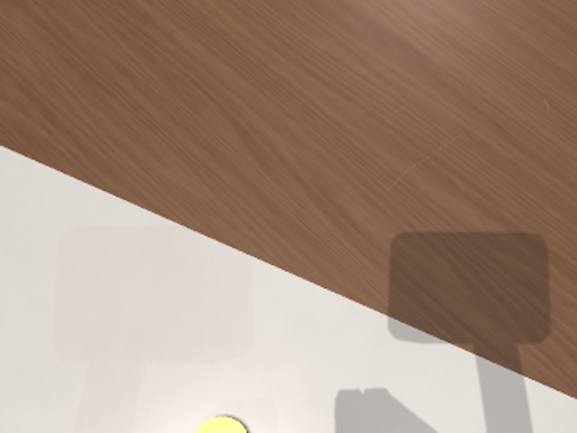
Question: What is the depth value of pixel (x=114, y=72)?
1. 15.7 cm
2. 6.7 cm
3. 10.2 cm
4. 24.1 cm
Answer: 4.

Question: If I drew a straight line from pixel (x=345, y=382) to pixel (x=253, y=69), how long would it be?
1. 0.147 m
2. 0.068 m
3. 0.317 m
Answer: 1.

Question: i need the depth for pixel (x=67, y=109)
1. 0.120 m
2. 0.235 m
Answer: 2.

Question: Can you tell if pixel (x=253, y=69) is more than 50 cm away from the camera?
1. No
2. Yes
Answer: 1.

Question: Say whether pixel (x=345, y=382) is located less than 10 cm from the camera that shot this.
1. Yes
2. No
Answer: 2.

